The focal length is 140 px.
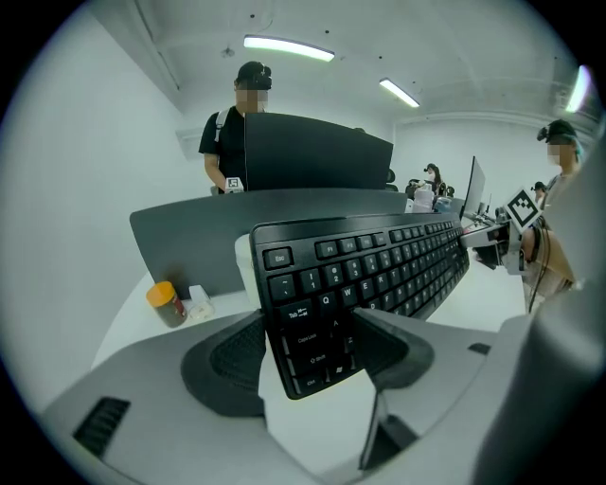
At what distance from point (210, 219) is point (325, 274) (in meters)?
0.273

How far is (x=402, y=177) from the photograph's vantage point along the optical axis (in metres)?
3.384

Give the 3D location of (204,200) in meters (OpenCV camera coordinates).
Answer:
(-0.193, -0.078, 0.235)

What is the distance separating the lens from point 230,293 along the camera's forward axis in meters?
0.345

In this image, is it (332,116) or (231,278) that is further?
(332,116)

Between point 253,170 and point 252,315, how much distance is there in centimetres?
39.7

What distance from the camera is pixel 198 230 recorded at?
25.1cm

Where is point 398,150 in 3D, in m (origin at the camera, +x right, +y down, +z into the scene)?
(2.729, -2.642, 3.273)

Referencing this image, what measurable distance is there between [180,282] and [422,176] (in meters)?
4.594

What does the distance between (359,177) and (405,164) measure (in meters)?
4.195

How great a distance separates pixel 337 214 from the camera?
0.367m

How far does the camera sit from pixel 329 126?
38.8cm

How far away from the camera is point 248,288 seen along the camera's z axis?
267mm

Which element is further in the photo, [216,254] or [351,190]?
[351,190]

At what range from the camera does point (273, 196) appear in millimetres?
286

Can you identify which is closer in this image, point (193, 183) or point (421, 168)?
point (193, 183)

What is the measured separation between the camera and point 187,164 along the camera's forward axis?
214.9 centimetres

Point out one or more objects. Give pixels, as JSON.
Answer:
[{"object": "keyboard", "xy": [369, 266]}]
